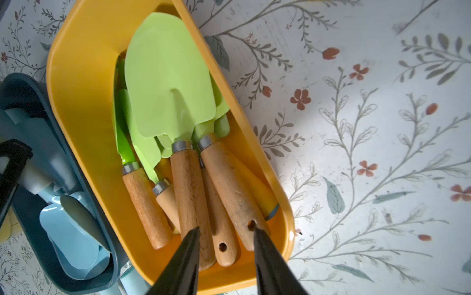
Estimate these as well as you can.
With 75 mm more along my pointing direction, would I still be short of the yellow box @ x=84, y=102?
yep
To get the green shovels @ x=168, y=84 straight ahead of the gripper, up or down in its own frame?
up
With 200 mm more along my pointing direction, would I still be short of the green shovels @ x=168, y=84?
nope
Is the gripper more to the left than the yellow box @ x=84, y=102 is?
nope
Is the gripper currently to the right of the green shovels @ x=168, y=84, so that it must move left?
yep
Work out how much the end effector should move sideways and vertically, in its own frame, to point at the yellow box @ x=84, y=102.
156 mm left; 47 mm up
